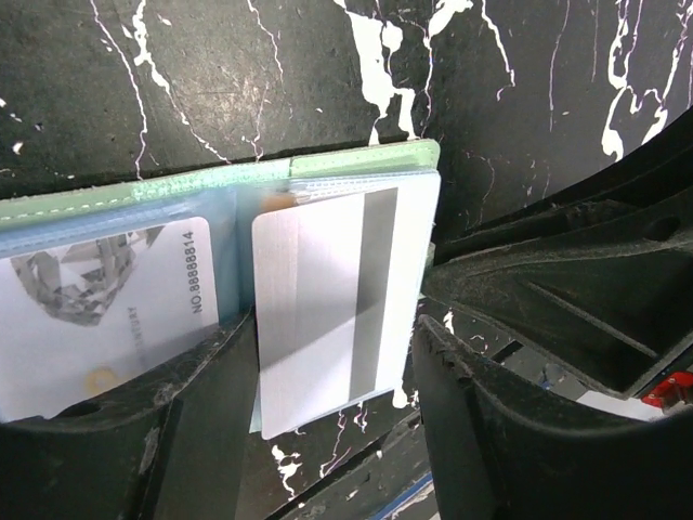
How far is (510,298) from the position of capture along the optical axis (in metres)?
0.167

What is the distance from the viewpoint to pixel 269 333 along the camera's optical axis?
14.3cm

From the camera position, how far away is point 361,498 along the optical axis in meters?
0.265

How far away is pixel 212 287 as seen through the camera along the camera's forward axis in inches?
5.01

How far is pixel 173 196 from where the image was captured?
0.118 m

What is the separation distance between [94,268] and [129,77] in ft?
0.144

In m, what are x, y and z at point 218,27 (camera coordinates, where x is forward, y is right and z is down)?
(0.109, -0.030, -0.054)

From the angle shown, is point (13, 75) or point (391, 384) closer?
point (13, 75)

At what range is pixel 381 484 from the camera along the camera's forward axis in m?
0.272

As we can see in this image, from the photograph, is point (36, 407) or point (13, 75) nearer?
point (13, 75)

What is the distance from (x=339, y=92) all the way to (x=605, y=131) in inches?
6.46

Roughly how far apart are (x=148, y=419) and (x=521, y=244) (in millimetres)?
131

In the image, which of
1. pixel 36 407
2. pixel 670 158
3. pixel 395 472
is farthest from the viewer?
pixel 395 472

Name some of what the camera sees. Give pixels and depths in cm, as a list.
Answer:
- white card (313,272): 14.1 cm

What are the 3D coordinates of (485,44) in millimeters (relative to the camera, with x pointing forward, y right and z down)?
(161, 48, -74)

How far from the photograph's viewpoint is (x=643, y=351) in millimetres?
150

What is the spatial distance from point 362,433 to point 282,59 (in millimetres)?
176

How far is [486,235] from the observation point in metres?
0.176
